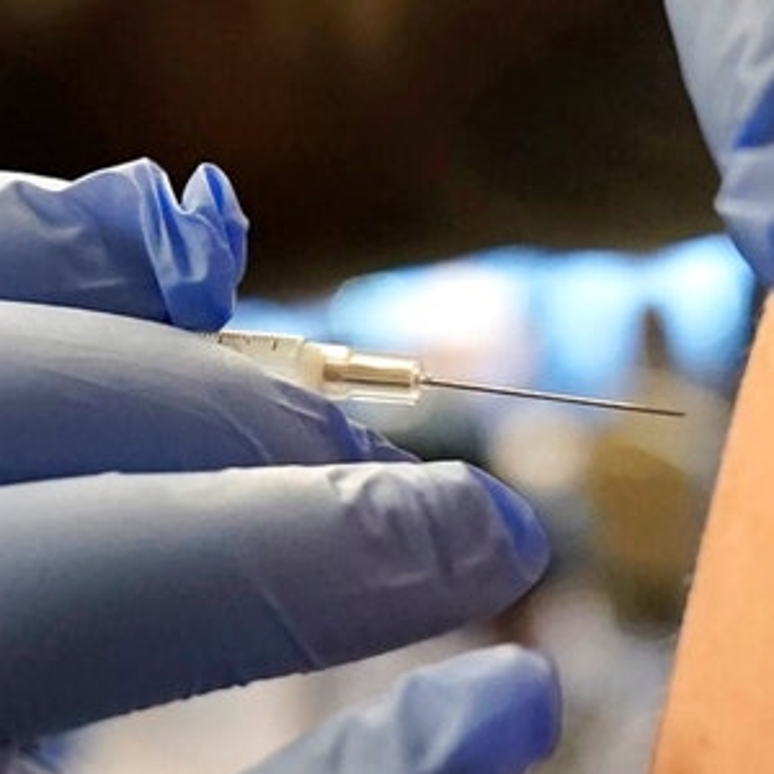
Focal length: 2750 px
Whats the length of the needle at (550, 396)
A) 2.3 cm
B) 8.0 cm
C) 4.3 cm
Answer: A)
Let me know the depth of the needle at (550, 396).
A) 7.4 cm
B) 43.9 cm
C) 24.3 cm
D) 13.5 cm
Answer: C)
